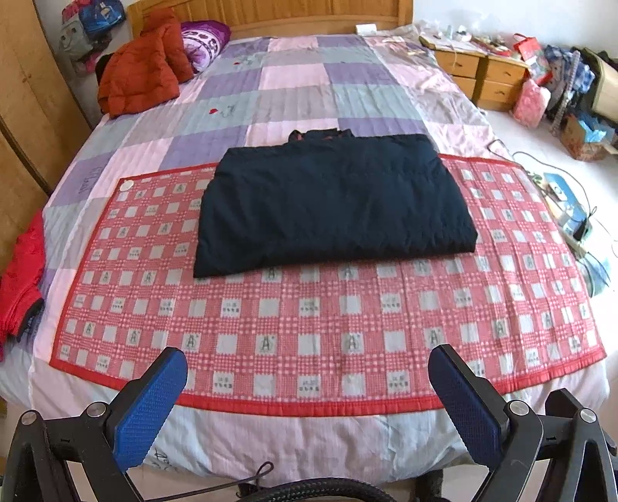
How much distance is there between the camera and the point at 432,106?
0.808 metres

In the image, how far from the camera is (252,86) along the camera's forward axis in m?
0.981

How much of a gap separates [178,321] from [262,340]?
0.637ft

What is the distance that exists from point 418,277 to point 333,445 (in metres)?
0.359

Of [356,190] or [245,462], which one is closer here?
[245,462]

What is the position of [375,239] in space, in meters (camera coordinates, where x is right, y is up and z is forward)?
(0.140, 0.038, 0.504)

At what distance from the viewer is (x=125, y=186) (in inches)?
27.74

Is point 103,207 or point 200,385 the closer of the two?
point 200,385

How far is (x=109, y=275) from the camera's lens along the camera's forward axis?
0.542 metres

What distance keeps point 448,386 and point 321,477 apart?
0.402 meters

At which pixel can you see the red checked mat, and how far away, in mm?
[309,320], 463 mm

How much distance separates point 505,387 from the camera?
344 millimetres

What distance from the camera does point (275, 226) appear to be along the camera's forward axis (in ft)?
1.726

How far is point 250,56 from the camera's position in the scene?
3.935ft

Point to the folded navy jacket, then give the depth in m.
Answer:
(331, 200), 0.549 m

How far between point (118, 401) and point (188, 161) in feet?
2.743

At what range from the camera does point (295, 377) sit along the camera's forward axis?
0.413 m

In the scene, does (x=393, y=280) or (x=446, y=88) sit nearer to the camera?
(x=393, y=280)

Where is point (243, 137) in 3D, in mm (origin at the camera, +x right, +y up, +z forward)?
(-211, 412, 780)
